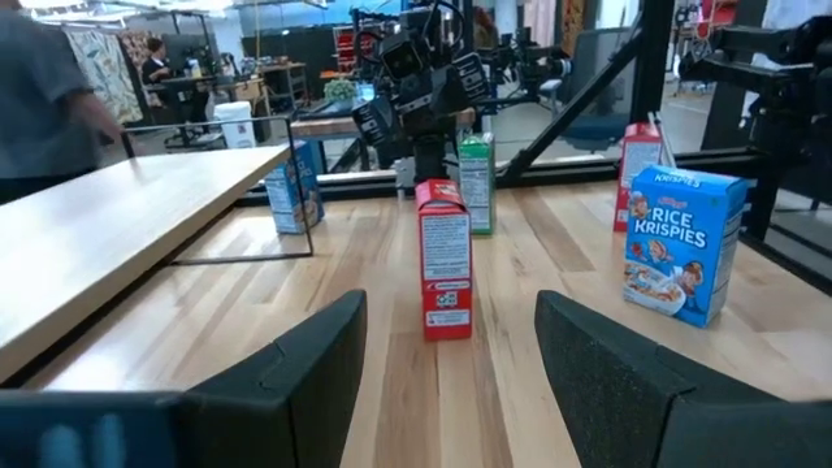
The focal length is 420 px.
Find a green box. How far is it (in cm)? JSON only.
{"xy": [477, 144], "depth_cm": 52.8}
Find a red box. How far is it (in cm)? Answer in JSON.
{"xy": [443, 213], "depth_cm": 32.4}
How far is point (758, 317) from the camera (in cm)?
36.4
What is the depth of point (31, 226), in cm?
29.1
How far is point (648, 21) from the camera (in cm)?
63.3
